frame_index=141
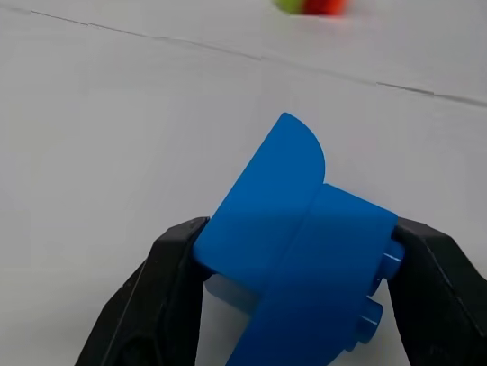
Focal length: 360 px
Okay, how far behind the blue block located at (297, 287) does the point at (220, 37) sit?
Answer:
roughly 143 millimetres
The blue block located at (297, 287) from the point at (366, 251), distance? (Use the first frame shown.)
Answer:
roughly 18 millimetres
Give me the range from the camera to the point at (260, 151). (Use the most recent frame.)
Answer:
roughly 95 millimetres
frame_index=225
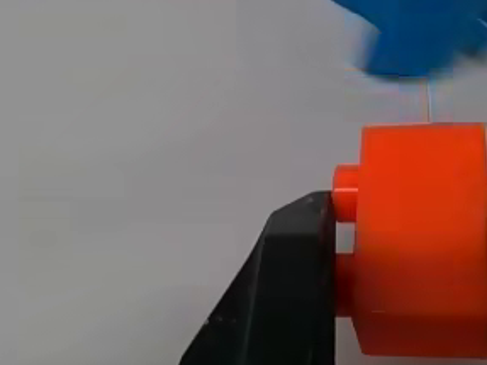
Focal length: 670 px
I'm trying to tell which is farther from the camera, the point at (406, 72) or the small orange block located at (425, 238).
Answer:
the point at (406, 72)
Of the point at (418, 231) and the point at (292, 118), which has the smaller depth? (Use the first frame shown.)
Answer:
the point at (418, 231)
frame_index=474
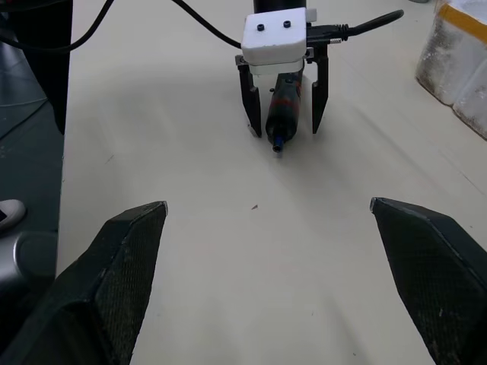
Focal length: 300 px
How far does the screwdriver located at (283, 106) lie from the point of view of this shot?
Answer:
roughly 310 millimetres
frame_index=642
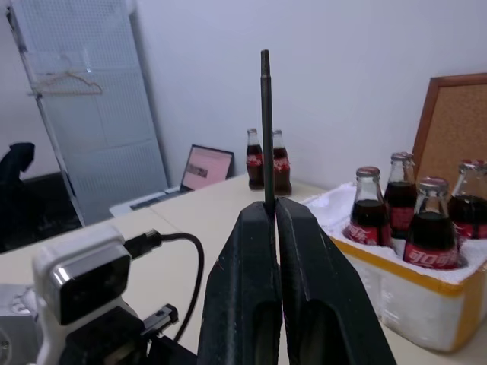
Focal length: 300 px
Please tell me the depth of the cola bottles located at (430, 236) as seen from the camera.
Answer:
roughly 311 millimetres
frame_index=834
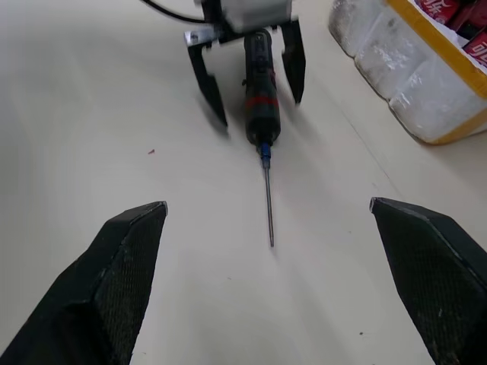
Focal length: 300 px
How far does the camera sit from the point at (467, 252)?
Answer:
roughly 63 millimetres
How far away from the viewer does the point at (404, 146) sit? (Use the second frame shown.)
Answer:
roughly 91 millimetres
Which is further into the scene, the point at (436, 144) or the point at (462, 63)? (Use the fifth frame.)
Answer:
the point at (436, 144)
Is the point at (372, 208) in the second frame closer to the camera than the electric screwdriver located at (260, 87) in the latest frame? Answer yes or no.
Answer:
yes
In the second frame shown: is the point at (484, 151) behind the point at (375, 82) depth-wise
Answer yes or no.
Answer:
no
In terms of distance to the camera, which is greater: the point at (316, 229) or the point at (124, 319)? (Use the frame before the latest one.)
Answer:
the point at (124, 319)
